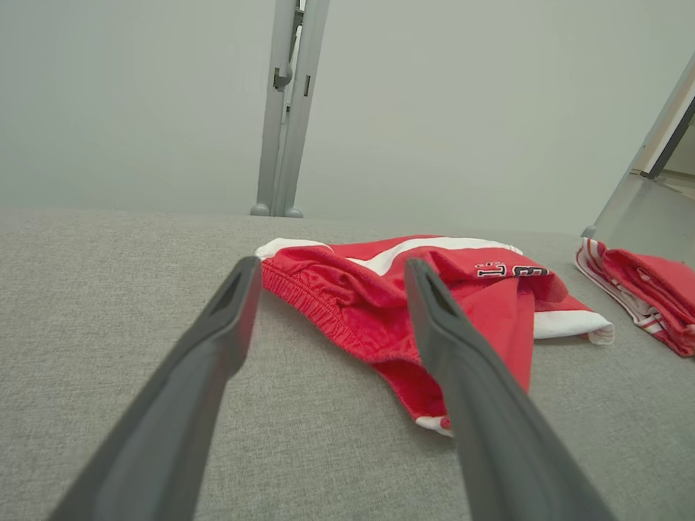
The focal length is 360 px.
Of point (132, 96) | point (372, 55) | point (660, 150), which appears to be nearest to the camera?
point (132, 96)

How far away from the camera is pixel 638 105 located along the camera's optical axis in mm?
907

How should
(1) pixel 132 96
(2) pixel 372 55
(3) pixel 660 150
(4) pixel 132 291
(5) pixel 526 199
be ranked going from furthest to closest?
(3) pixel 660 150
(5) pixel 526 199
(2) pixel 372 55
(1) pixel 132 96
(4) pixel 132 291

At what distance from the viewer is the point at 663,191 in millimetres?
3415

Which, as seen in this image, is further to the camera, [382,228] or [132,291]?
[382,228]

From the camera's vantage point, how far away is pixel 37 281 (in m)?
0.24

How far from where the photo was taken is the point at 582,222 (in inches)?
42.60

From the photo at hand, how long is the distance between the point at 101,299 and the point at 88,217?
15.0cm

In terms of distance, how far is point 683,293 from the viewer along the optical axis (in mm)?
394

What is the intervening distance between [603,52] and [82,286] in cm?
104.9

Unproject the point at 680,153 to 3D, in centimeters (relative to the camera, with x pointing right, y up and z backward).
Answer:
(340.4, 109.0, -370.2)

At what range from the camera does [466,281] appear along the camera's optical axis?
11.35 inches

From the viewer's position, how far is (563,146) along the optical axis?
898 millimetres

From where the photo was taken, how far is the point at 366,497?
0.606 feet

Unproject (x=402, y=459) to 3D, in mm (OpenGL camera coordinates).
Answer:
(31, -112, -206)

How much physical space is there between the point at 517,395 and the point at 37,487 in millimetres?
205

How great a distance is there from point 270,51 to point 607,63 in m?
0.76

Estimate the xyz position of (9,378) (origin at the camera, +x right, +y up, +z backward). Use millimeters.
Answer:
(-189, -67, -181)

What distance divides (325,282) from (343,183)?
21.14 inches

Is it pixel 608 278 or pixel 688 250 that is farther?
pixel 688 250

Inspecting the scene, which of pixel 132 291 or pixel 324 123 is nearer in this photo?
pixel 132 291

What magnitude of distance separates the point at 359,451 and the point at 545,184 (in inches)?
37.47

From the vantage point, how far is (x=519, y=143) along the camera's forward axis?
33.49 inches
